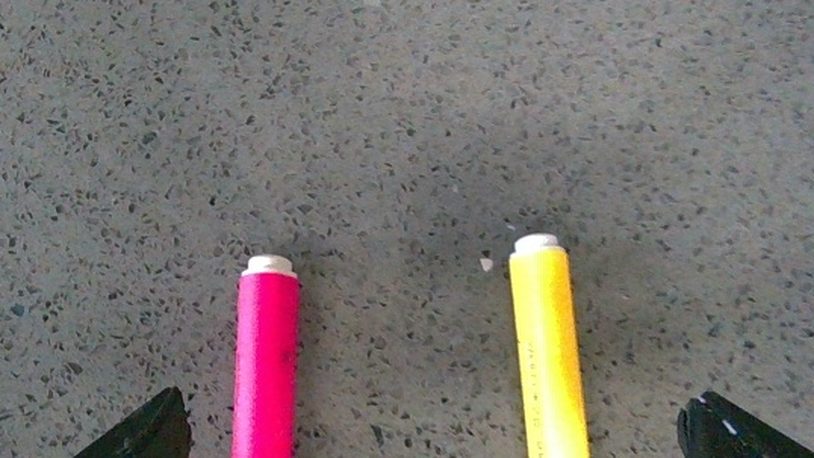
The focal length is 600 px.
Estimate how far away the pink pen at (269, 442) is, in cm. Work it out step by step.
Actual size ≈ 1.4 cm
Endpoints: (233, 441), (292, 444)
Size in the image = sqrt((292 - 233)^2 + (444 - 441)^2) = 59 px
Depth = focal length * actual size / size in the image = 600 * 1.4 / 59 = 14.2 cm
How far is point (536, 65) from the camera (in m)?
0.177
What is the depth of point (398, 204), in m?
0.169
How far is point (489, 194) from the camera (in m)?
0.169
